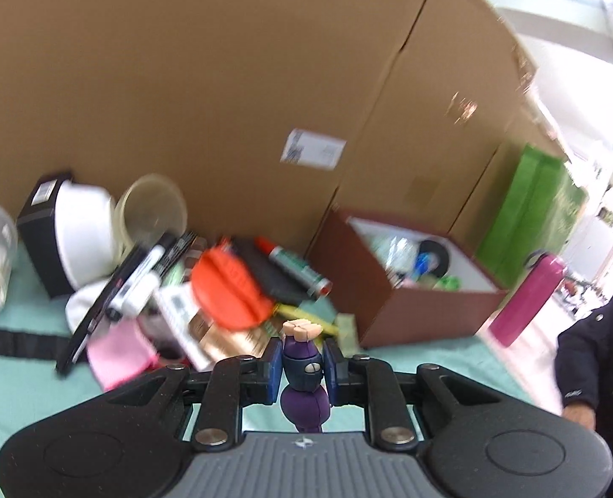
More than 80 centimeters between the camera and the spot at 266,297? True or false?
False
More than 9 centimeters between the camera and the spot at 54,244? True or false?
True
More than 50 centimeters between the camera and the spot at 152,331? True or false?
False
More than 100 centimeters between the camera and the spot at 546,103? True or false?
False
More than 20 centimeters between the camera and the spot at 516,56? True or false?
True
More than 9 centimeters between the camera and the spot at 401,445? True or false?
False
